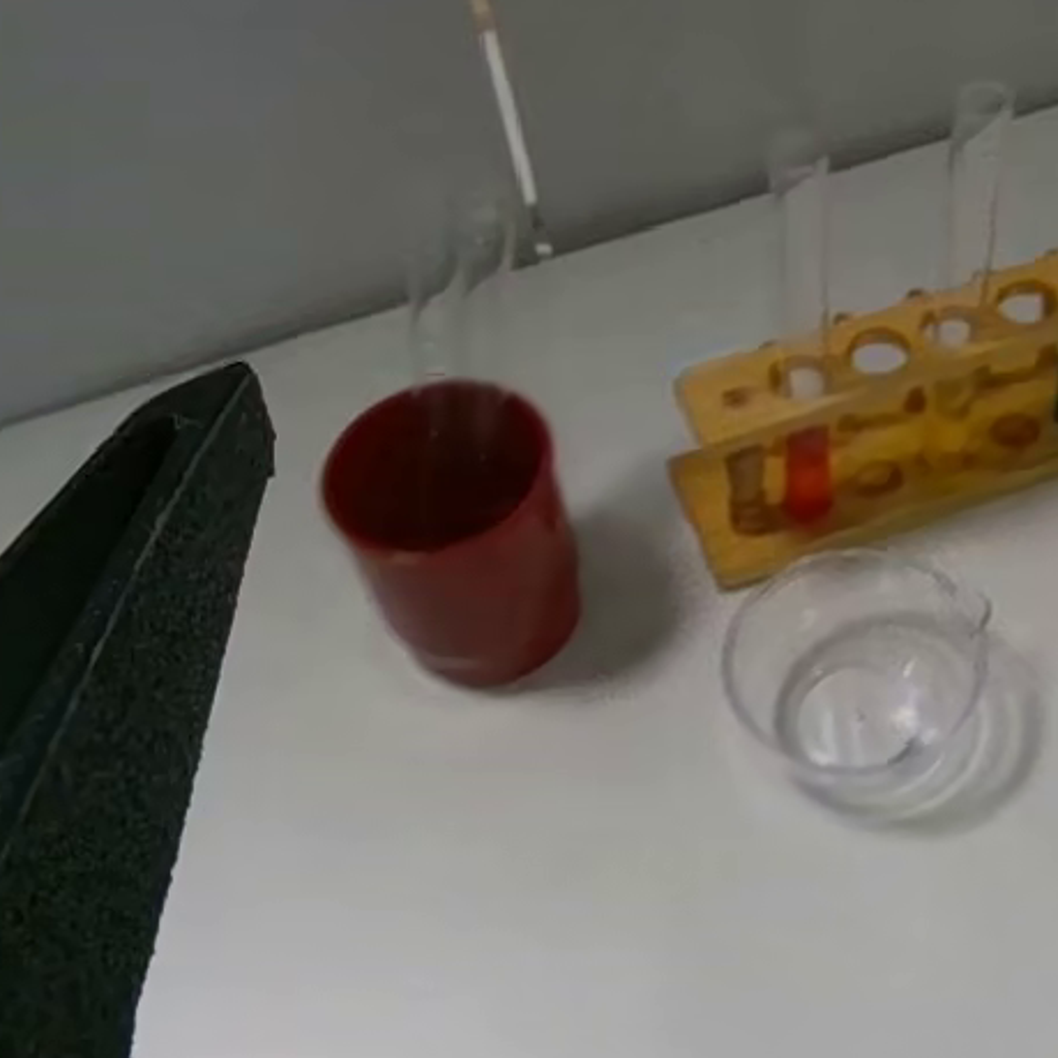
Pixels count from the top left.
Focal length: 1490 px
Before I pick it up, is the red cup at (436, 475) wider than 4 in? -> no
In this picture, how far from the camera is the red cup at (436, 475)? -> Roughly 54.6 cm.
